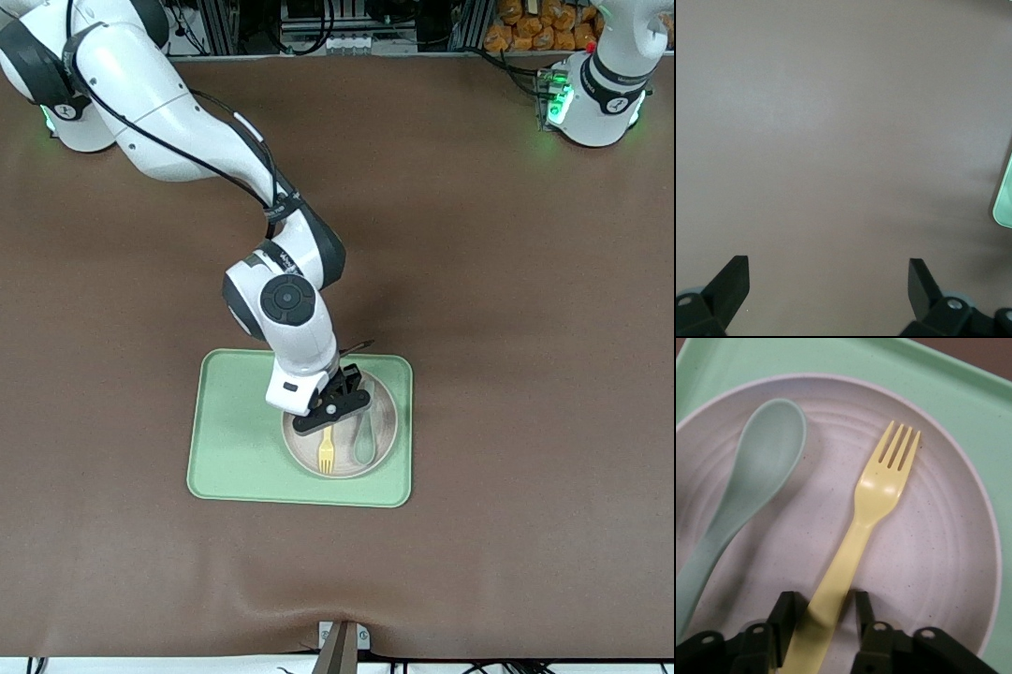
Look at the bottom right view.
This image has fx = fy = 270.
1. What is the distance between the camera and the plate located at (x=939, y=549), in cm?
roughly 15.6 cm
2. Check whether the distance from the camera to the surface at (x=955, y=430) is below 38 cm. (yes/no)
yes
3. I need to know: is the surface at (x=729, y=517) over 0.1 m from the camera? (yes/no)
yes
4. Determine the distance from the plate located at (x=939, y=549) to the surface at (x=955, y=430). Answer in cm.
roughly 7.4 cm
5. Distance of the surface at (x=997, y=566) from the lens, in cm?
roughly 13.4 cm
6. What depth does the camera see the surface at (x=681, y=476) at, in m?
roughly 0.155 m
